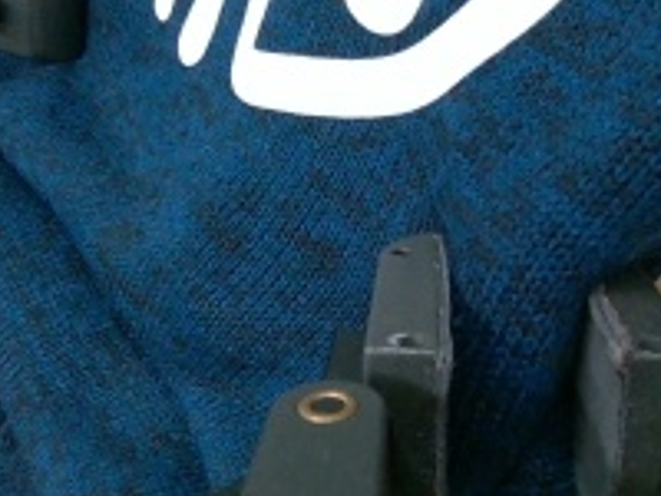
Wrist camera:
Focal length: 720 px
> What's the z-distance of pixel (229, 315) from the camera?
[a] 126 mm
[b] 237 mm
a
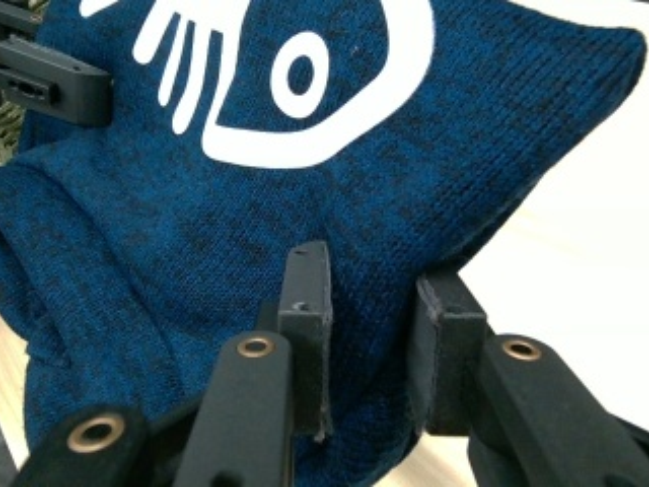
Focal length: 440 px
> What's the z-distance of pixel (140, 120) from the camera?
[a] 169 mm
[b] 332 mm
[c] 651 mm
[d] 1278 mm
a
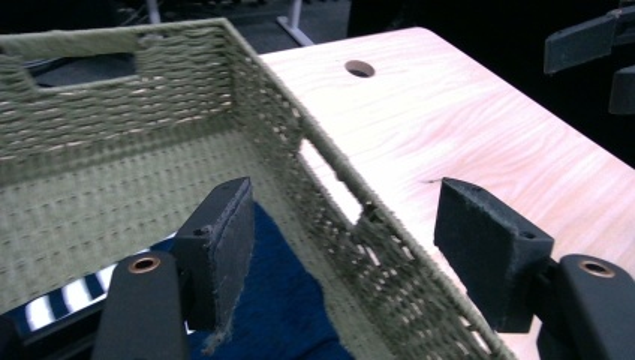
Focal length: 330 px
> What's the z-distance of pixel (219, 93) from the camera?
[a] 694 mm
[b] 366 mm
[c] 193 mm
b
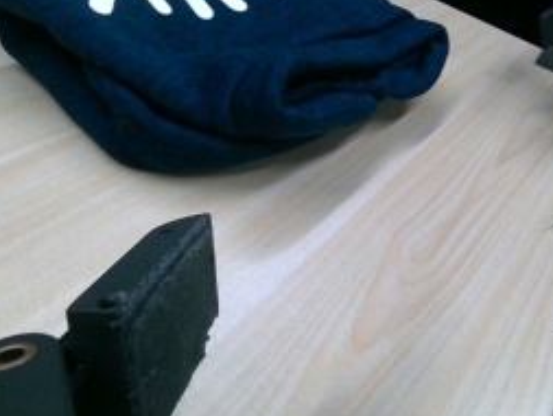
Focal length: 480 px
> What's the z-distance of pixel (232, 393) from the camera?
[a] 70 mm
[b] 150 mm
b
